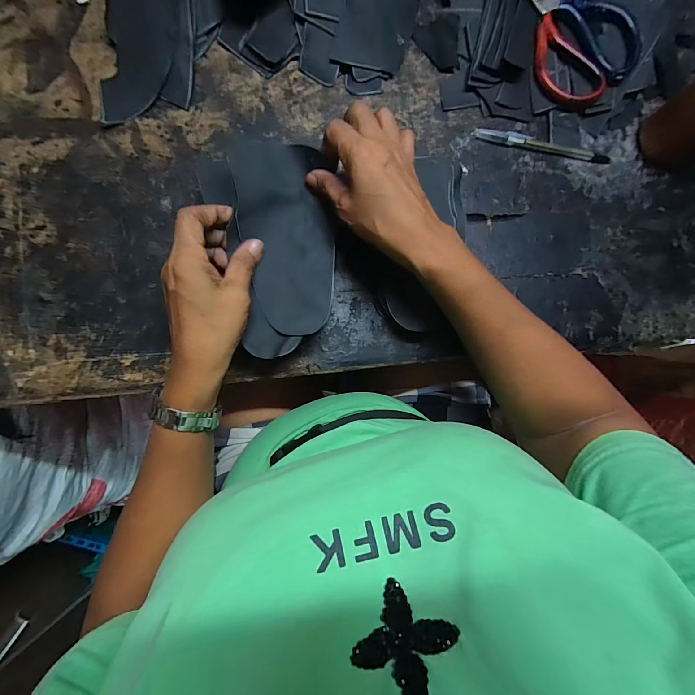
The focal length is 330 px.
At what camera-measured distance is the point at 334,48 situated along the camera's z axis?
1.087ft

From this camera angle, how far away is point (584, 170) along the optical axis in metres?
0.366

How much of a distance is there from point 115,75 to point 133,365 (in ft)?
0.940

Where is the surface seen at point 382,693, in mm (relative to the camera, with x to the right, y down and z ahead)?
(13, 131, 123)

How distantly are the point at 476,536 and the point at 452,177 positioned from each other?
1.063ft

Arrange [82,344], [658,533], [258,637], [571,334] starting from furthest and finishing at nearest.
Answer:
1. [571,334]
2. [82,344]
3. [658,533]
4. [258,637]

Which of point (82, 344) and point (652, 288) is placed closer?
point (82, 344)

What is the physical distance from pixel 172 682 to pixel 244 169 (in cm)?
32.0

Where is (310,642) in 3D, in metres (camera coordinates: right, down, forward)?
(-0.015, 0.121, 0.134)

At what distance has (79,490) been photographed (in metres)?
0.541

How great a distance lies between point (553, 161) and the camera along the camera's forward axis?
36.2 centimetres

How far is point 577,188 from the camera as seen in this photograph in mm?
366

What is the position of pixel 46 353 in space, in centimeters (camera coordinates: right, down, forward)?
(-27.4, 0.5, 29.7)

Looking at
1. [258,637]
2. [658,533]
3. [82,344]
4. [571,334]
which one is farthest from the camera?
[571,334]

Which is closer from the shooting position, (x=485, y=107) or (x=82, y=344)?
(x=82, y=344)

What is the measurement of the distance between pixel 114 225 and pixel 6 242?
0.303ft

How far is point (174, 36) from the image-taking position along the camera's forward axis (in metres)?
0.311

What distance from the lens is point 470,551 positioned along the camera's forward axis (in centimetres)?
14.3

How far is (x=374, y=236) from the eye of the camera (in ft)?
0.836

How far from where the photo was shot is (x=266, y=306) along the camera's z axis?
28.3 centimetres

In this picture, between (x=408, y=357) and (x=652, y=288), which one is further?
(x=652, y=288)

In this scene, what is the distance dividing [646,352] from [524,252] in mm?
478

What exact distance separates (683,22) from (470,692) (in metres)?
0.631
